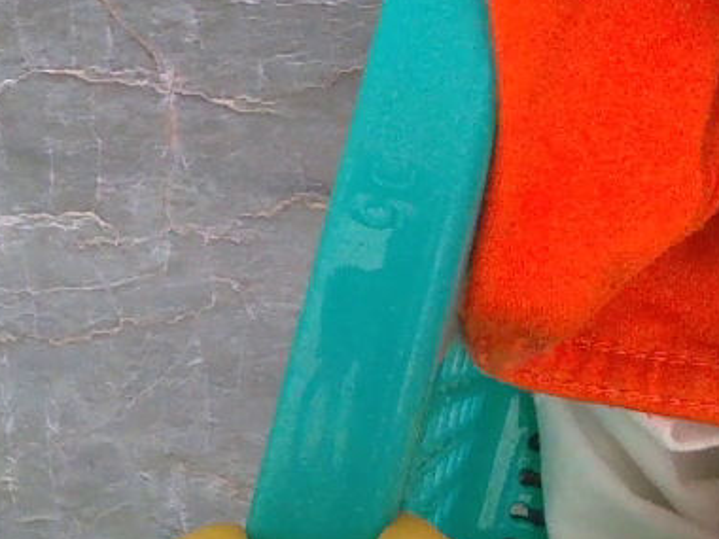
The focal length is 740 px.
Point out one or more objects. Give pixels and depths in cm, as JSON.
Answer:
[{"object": "teal plastic lattice basket", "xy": [373, 254], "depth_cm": 8.2}]

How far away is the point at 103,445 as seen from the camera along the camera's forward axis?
0.632ft

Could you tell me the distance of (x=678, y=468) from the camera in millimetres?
154

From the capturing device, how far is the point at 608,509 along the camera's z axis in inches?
6.09

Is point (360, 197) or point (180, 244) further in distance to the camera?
point (180, 244)

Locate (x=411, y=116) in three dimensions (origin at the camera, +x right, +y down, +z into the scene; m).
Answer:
(0.006, -0.017, 0.082)

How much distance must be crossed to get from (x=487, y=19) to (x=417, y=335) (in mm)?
35

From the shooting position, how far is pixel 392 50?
0.083m

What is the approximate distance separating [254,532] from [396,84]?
53 mm

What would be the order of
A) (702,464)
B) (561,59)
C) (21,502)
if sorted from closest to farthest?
1. (561,59)
2. (702,464)
3. (21,502)

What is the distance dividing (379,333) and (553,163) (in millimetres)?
27

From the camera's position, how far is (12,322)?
0.195 meters

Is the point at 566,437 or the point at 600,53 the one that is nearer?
the point at 600,53

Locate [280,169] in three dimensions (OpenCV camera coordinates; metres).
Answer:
(-0.021, -0.026, 0.194)

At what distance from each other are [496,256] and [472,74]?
0.020 meters

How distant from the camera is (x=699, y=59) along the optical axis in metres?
0.081

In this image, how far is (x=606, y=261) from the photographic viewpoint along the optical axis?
84 mm

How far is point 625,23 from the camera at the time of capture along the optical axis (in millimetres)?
80
